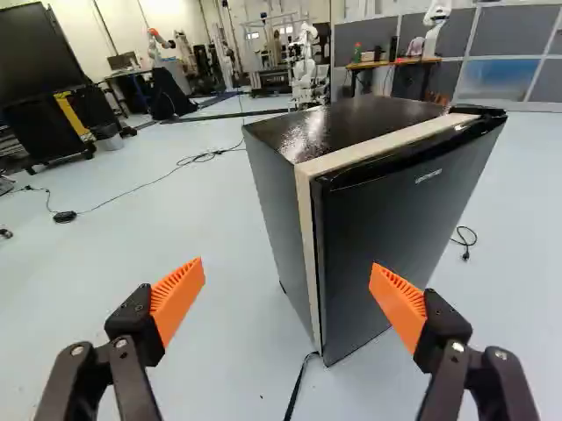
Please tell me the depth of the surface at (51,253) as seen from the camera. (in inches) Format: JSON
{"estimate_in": 60.5}

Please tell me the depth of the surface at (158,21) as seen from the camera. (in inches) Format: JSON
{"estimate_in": 195.3}

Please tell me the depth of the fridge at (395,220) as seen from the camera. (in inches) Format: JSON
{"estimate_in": 17.1}

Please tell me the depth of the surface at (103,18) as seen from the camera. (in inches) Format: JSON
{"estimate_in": 164.0}

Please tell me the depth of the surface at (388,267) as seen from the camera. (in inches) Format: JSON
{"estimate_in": 21.6}

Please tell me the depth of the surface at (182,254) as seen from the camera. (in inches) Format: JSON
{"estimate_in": 53.6}

